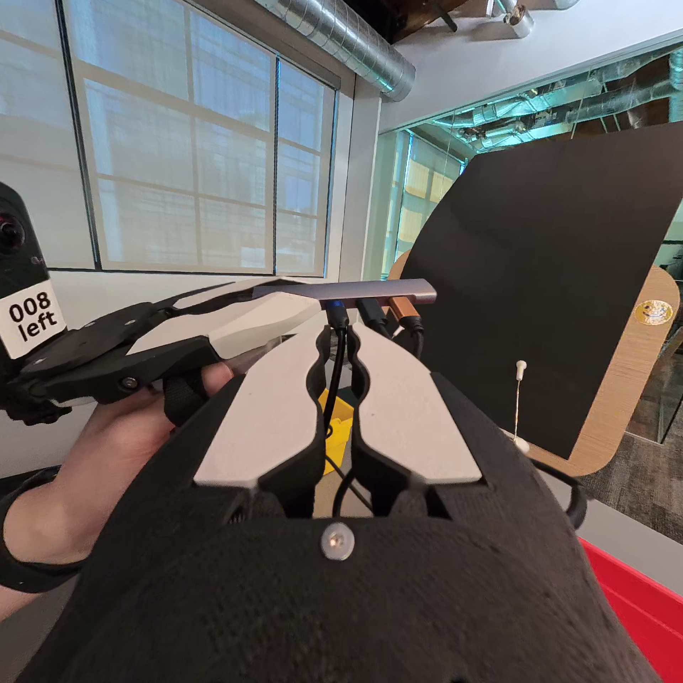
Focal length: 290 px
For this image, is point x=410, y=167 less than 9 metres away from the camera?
yes

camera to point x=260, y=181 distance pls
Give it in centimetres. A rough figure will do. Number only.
294

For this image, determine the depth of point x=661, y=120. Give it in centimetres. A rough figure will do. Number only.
332

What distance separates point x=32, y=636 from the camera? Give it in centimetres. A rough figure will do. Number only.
23

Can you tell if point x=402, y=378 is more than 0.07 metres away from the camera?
yes

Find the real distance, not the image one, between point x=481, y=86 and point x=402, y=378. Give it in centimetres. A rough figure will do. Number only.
337

